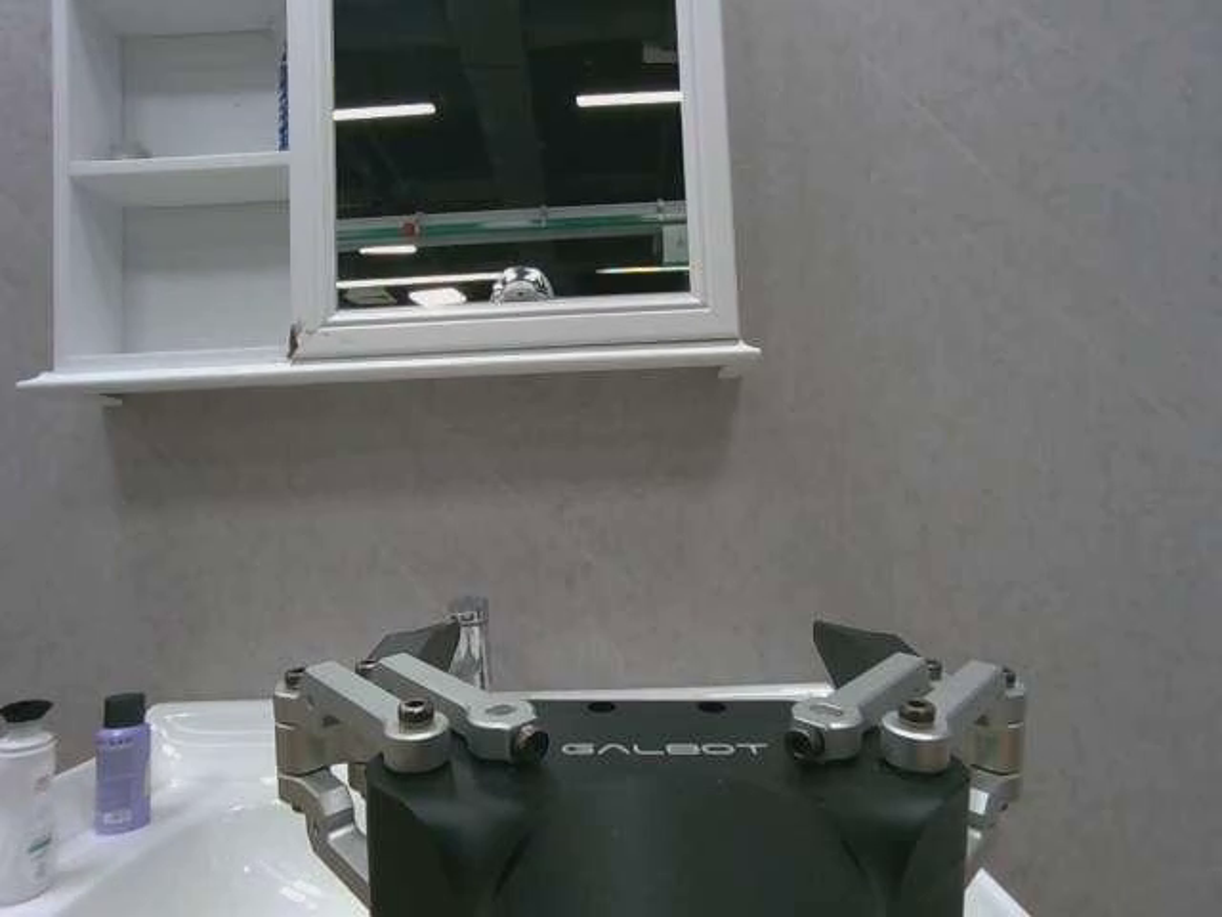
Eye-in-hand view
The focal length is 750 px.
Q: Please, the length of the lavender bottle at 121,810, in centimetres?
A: 12 centimetres or so.
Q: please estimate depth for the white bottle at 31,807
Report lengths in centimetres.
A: 57 centimetres from the camera.
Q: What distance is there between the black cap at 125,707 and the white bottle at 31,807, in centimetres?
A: Just about 12 centimetres.
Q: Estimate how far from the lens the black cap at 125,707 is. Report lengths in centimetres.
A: Depth: 69 centimetres.
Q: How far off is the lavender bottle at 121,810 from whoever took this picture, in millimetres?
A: The lavender bottle at 121,810 sits about 678 millimetres away.
